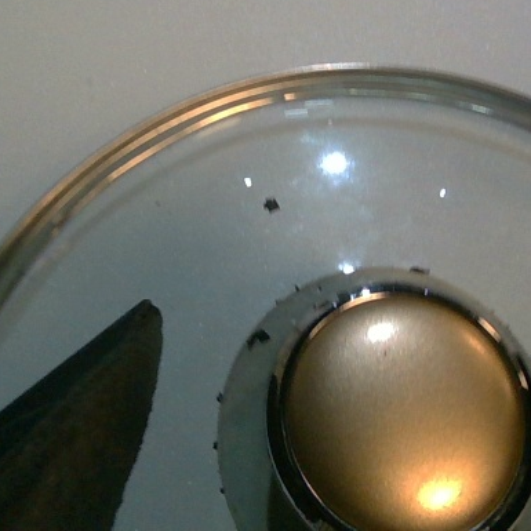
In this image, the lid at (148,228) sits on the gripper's left.
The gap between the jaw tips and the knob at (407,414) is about 2.1 centimetres.
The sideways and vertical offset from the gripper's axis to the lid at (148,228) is 6.0 centimetres left and 2.4 centimetres down.
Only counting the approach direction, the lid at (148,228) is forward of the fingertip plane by 7.1 centimetres.
